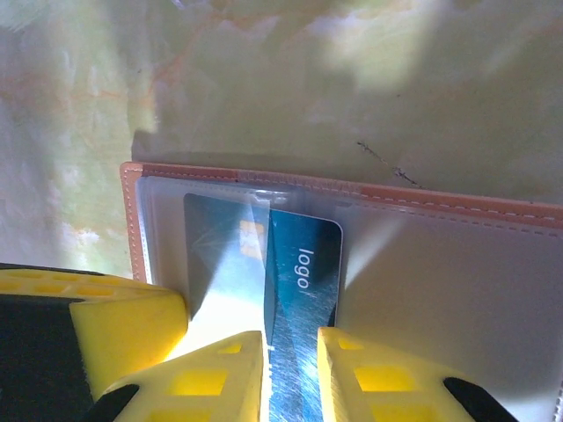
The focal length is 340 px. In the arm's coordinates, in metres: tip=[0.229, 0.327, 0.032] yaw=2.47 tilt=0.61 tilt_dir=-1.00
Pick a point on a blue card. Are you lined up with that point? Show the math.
Blue card: at (303, 264)
Where the gripper would land if it went straight down: (312, 323)
Gap right in the picture ~ -0.002 m
Gap up in the picture ~ 0.019 m
Picture right, in the arm's axes = (cos(yaw), sin(yaw)) = (cos(2.47), sin(2.47)) = (-0.783, 0.622)
Picture up, in the arm's axes = (-sin(yaw), cos(yaw)) = (-0.622, -0.783)
Move = gap right * picture right + gap up * picture up = -0.002 * (-0.783, 0.622) + 0.019 * (-0.622, -0.783) = (-0.010, -0.016) m
New position = tip + move = (0.229, 0.327) + (-0.010, -0.016) = (0.219, 0.311) m
Distance to move = sqrt((-0.010)**2 + (-0.016)**2) = 0.019 m
Lined up (within 0.02 m)? 0.019 < 0.02, so yes
